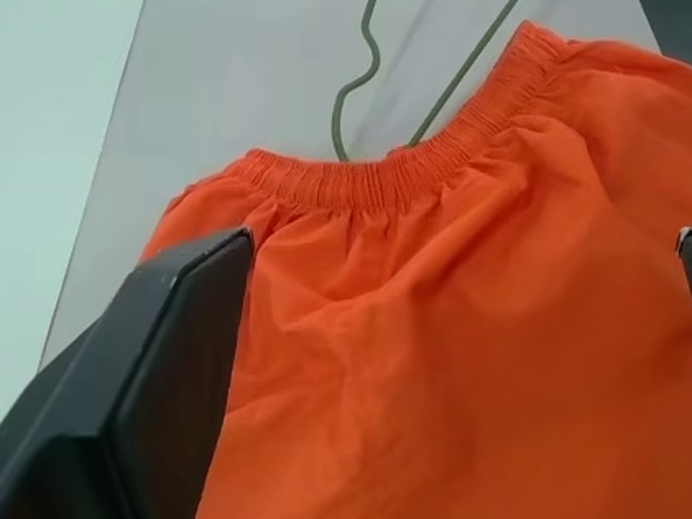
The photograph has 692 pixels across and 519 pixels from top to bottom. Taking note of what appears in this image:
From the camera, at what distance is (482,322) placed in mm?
251

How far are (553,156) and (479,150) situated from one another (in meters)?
0.040

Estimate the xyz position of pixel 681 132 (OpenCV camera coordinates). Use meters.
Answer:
(0.141, -0.054, 0.261)

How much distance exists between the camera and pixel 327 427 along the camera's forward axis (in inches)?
10.15

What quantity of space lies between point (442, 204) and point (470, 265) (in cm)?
3.9

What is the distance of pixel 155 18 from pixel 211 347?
1.841 feet

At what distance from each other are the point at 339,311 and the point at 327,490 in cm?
7.1

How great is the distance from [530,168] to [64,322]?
12.02 inches

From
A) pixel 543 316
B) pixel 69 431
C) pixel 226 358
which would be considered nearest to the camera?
pixel 69 431

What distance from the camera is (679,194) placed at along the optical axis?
24.6 centimetres

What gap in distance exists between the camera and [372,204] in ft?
1.024

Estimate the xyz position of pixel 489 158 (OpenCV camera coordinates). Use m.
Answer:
(0.066, -0.047, 0.296)

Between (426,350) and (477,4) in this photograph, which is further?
(477,4)

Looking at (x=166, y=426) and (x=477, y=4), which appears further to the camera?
(x=477, y=4)

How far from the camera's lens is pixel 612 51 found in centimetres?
29.1

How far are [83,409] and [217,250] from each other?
0.031 metres

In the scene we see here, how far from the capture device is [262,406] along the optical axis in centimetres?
27.4

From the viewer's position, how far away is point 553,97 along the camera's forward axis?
11.59 inches

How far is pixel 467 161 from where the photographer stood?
301 millimetres

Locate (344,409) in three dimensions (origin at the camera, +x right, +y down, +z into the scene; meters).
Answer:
(0.000, 0.057, 0.256)

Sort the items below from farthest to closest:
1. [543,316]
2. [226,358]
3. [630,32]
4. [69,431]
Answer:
[630,32], [543,316], [226,358], [69,431]

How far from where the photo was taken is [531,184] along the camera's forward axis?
10.84 inches
